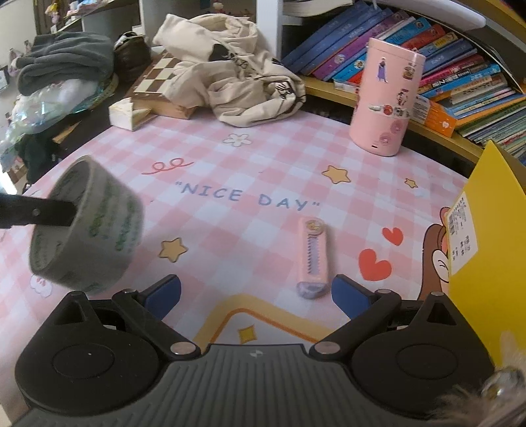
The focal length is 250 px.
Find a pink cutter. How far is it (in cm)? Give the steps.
Position in the image: (314, 259)
Edge pixels: (298, 257), (327, 259)
Size in pixels = √((327 − 298)² + (259 − 257)²) = 29 px
Actual size ≈ 2.4 cm
Distance from the camera = focal length × actual size / size in pixels = 250 × 2.4 / 29 = 20.7 cm
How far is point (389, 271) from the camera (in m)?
0.19
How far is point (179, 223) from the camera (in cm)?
22.6
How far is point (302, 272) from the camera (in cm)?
18.4
